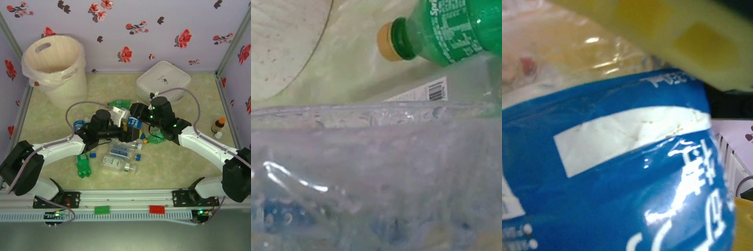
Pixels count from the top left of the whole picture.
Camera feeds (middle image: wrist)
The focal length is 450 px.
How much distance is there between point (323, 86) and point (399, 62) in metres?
0.100

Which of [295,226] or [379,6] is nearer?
[295,226]

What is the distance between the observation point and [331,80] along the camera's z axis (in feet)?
1.421

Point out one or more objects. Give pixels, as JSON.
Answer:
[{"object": "clear bottle", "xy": [353, 235]}]

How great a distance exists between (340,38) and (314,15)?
38 millimetres

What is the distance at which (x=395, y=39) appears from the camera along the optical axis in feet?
1.047

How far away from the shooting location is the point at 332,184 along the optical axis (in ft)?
0.228

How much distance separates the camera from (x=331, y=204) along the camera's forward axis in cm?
6.8

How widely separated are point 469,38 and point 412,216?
0.211 meters

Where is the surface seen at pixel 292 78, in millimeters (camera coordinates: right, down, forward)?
(-91, -52, 475)

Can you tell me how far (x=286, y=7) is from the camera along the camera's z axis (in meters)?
0.416

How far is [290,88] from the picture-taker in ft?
1.581

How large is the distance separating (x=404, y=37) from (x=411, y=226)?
259 millimetres

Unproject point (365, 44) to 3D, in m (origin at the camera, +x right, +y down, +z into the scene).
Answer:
(-0.010, -0.076, 0.408)

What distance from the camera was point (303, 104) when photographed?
1.505 ft

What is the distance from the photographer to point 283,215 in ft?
0.224

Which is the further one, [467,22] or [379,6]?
[379,6]
